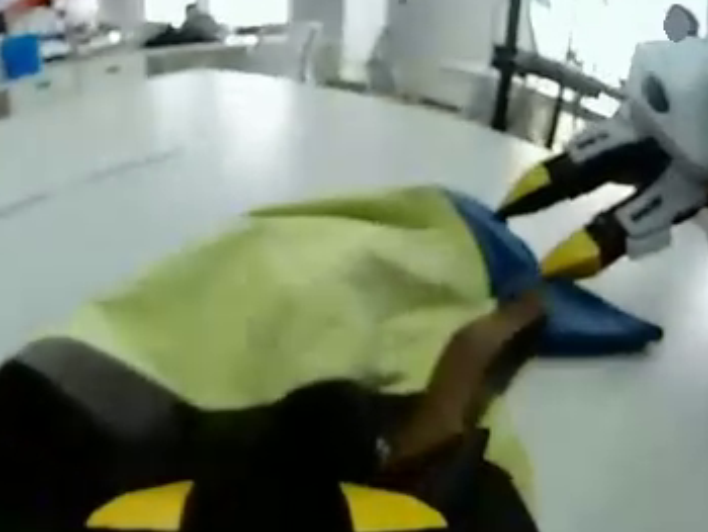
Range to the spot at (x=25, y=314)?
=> 7.3 inches.
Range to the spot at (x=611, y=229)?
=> 8.7 inches.
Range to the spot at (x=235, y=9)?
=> 176.5 inches.
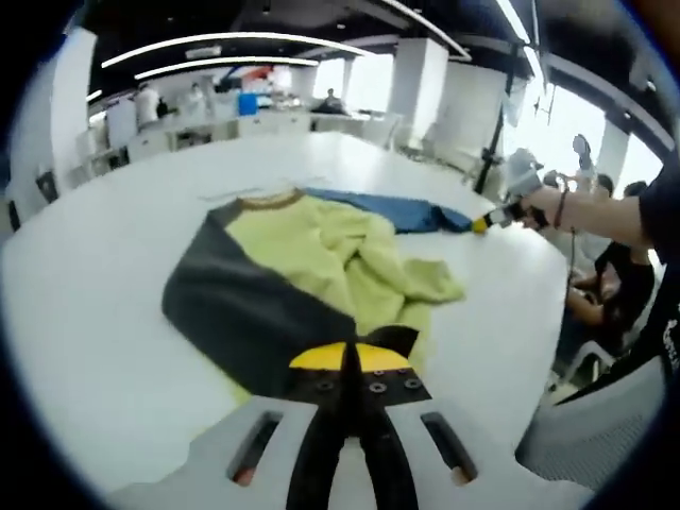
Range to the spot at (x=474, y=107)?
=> 132.5 inches.
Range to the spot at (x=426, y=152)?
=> 128.4 inches.
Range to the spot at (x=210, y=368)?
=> 5.8 inches.
